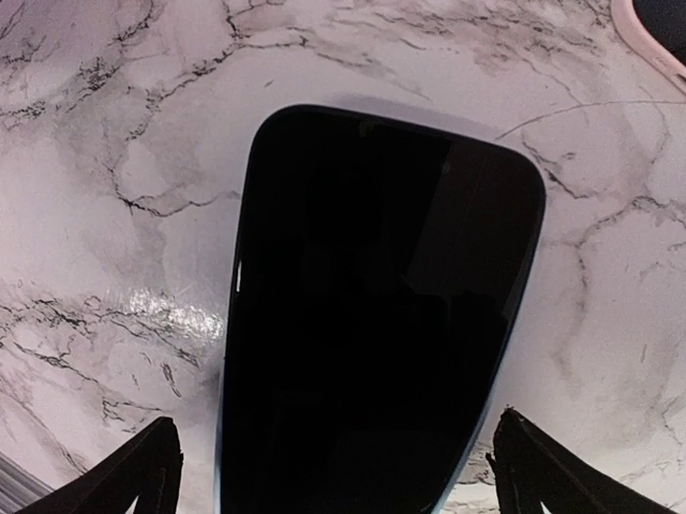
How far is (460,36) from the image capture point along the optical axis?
3.67 inches

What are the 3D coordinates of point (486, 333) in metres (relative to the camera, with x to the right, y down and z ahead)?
(0.042, 0.022, 0.094)

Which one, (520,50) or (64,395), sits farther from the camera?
(64,395)

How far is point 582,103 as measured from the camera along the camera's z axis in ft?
0.31

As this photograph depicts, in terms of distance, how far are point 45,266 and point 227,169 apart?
0.264 ft

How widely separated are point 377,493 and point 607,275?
4.17 inches

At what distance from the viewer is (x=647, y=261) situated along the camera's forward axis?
9.9cm

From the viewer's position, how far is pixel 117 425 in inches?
4.47

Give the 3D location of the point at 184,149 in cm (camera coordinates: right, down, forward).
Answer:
(-4.4, -3.1, 10.0)

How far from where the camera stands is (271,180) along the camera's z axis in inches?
3.60

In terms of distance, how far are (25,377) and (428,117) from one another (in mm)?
184

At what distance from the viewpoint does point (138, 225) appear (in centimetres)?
10.3

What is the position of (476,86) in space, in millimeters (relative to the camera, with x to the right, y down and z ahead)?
(42, -49, 95)

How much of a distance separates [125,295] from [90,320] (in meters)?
0.02

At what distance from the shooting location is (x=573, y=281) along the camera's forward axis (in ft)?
0.33

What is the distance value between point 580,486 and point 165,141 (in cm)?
13.7

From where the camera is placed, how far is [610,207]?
0.10 m

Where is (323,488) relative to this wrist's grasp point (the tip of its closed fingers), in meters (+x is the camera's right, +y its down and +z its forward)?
(-0.005, 0.026, 0.012)

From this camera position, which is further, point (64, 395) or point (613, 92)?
point (64, 395)

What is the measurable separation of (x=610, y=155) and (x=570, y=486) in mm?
100

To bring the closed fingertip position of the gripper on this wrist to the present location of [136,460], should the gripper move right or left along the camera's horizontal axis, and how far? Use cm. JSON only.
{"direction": "left", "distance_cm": 4.7}

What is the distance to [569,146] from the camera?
3.78 inches

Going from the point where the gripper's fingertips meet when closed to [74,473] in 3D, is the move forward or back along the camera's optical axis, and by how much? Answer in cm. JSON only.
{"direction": "forward", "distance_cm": 2.6}

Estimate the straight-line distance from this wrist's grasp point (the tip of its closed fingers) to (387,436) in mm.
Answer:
17
